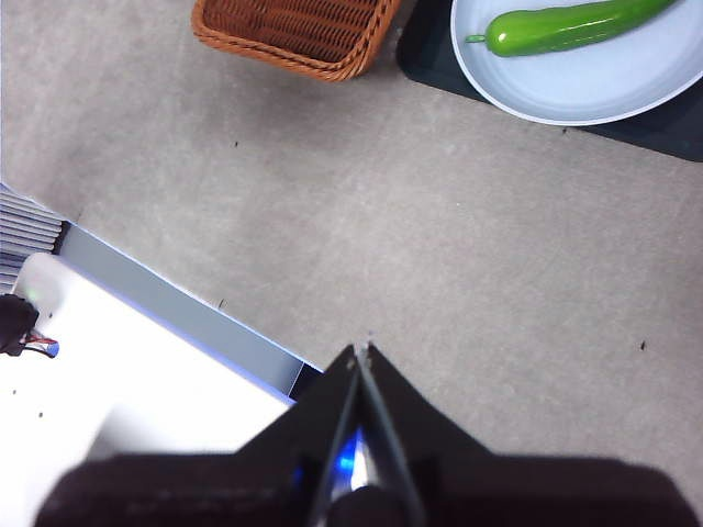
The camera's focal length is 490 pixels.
Seen from the camera, of point x=234, y=367 and point x=549, y=201 the further one is point x=234, y=367.
Between point x=676, y=146 and point x=45, y=138, the greater distance from the camera belongs to point x=45, y=138.
The camera is separated from the plate at x=615, y=89 by 14.2 inches.
Comparing point x=234, y=461 with point x=415, y=81, the nearer to the camera is point x=234, y=461.
The estimated depth of point x=199, y=222 from the camera is 19.2 inches.
